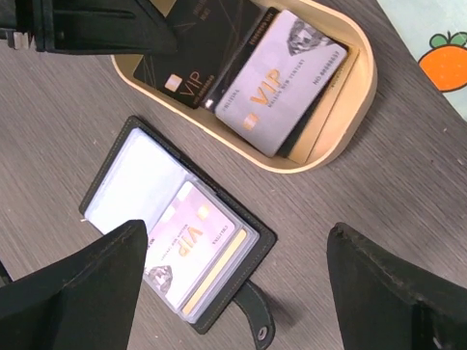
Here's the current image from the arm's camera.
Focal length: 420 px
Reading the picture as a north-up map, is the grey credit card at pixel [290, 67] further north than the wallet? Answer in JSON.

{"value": "yes"}

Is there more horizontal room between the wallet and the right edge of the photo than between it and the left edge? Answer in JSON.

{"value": "yes"}

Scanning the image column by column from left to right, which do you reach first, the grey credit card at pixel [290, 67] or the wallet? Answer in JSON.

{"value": "the wallet"}

